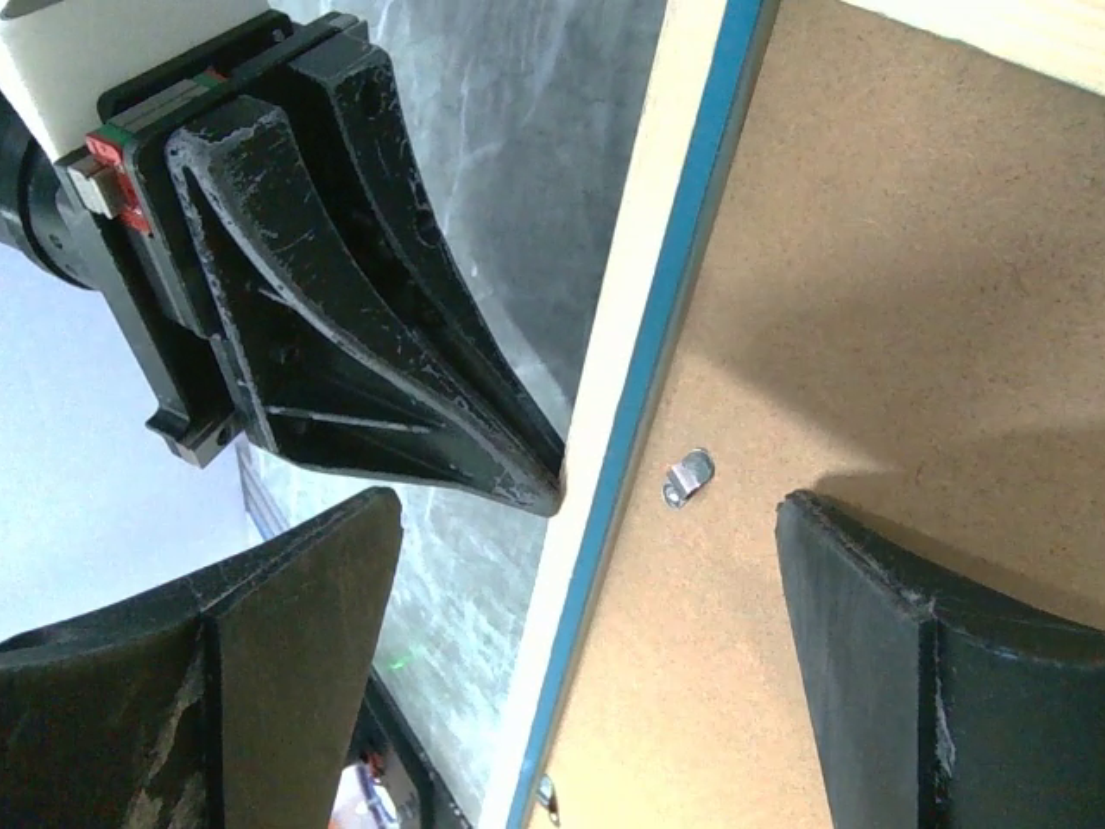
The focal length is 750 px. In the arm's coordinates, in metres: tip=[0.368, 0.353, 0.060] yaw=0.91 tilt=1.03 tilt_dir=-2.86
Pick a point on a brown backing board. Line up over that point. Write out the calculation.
Brown backing board: at (1009, 346)
Spot straight below the gripper: (726, 460)
Gap right in the picture ~ 0.058 m
Gap up in the picture ~ 0.038 m
Picture right, in the arm's axes = (cos(yaw), sin(yaw)) = (cos(0.91), sin(0.91)) = (0.614, 0.790)
Picture up, in the arm's axes = (-sin(yaw), cos(yaw)) = (-0.790, 0.614)
Move = gap right * picture right + gap up * picture up = 0.058 * (0.614, 0.790) + 0.038 * (-0.790, 0.614) = (0.006, 0.069) m
New position = tip + move = (0.368, 0.353) + (0.006, 0.069) = (0.374, 0.422) m
Length of the move = sqrt(0.006**2 + 0.069**2) = 0.069 m
Lined up already (within 0.02 m)? 0.069 >= 0.02, so no
